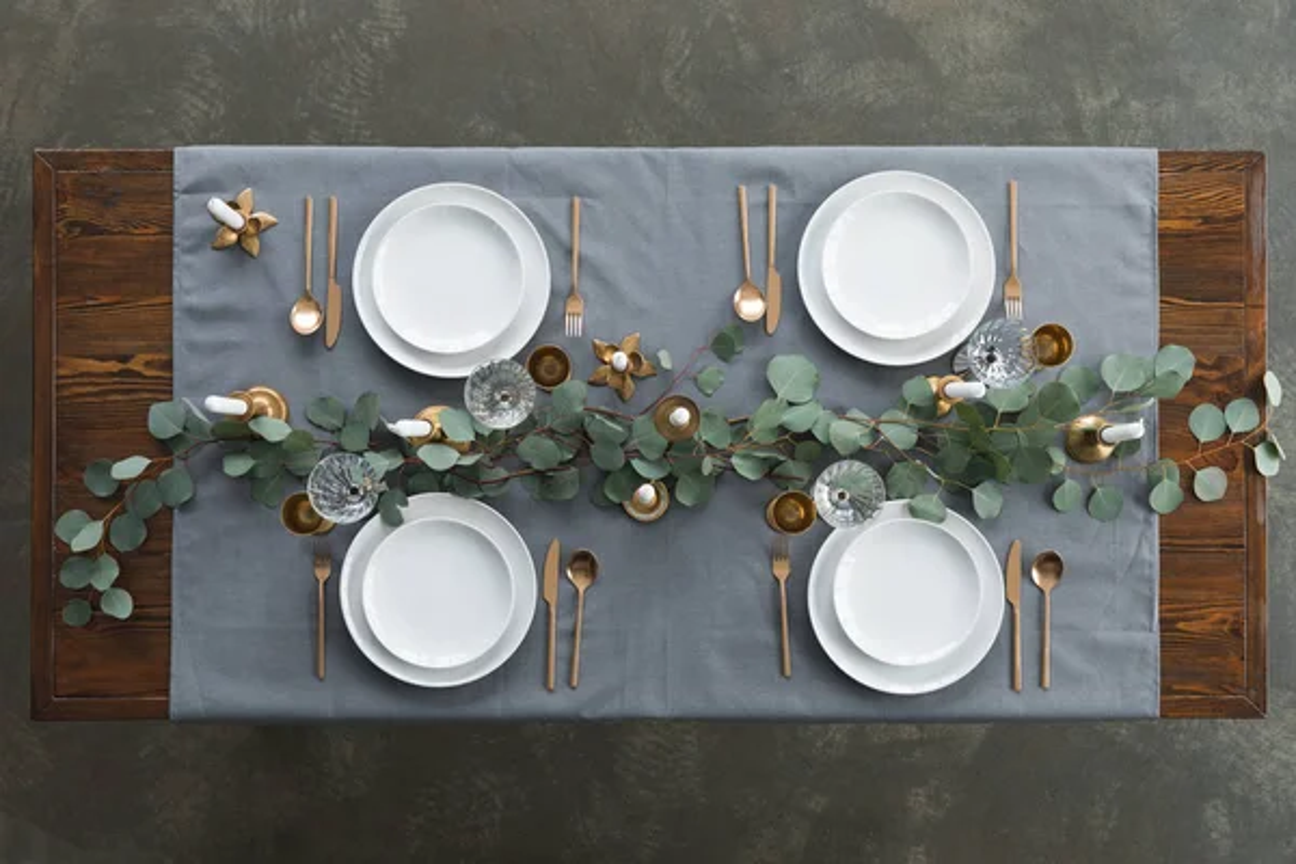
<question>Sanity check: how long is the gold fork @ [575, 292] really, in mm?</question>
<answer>196 mm</answer>
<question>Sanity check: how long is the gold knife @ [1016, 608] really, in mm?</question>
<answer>212 mm</answer>
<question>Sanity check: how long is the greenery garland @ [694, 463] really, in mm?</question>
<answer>1658 mm</answer>
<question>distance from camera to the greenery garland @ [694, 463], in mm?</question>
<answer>1852 mm</answer>
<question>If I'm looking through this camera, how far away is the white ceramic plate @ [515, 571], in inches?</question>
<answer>74.0 in</answer>
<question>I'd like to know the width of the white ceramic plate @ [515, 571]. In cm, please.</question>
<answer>26.9 cm</answer>
